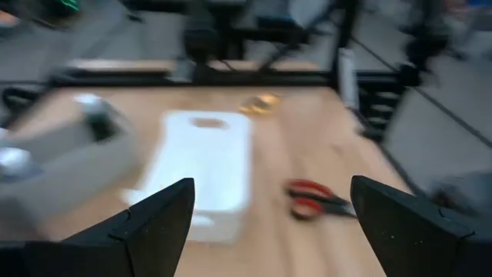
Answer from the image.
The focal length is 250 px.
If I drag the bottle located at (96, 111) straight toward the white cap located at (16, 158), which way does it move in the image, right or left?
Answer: left
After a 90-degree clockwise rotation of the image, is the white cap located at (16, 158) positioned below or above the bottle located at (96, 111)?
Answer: above
